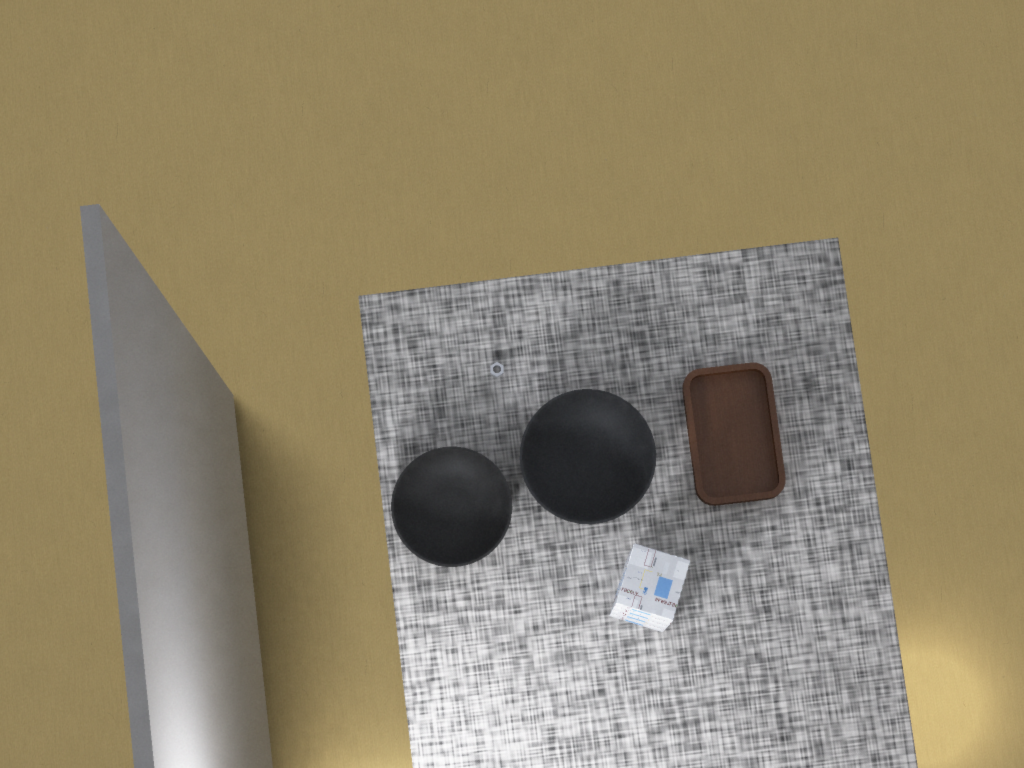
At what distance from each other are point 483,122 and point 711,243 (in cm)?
40.1

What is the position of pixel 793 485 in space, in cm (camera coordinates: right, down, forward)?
(35.0, 12.6, 300.4)

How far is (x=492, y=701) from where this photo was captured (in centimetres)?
296.0

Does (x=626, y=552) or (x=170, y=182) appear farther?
(x=170, y=182)

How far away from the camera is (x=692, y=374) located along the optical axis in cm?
300.9

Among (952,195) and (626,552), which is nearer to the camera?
(626,552)

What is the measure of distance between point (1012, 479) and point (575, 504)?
959mm

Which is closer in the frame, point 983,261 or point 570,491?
point 570,491

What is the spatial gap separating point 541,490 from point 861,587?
0.413m

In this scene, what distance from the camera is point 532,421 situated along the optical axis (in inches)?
116.62

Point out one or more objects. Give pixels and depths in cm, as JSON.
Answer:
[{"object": "box", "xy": [650, 588], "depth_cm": 278.2}, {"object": "bowl", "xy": [587, 456], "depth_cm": 300.6}]

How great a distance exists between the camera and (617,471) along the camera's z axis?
9.849 ft

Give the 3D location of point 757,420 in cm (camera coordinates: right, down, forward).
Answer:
(30.6, 4.6, 301.5)

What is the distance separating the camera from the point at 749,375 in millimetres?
3024

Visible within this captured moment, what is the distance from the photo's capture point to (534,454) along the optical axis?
298.9 centimetres

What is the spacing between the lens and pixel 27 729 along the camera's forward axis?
3.603 m

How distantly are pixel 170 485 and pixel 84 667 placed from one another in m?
0.910

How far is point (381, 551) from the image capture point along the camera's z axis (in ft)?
11.964
